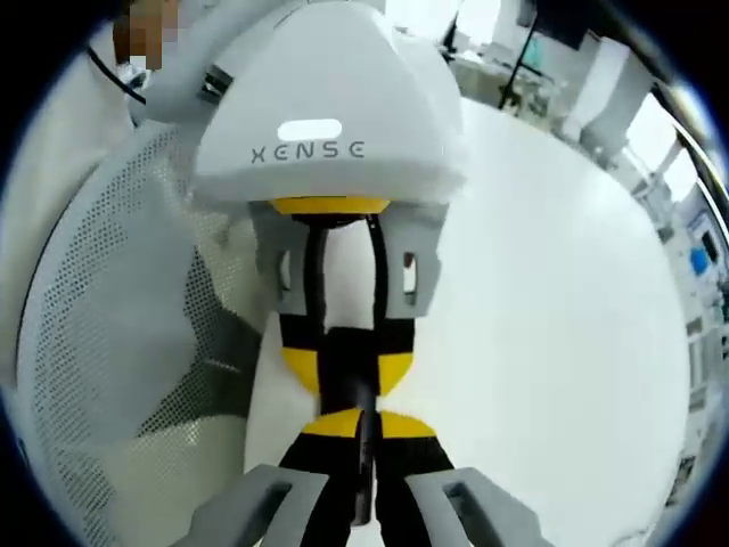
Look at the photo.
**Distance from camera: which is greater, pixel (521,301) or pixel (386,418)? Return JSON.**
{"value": "pixel (521,301)"}

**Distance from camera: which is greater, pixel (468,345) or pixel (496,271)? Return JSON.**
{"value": "pixel (496,271)"}

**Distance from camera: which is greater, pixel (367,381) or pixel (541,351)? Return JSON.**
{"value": "pixel (541,351)"}

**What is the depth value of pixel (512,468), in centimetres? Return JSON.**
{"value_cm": 15.2}

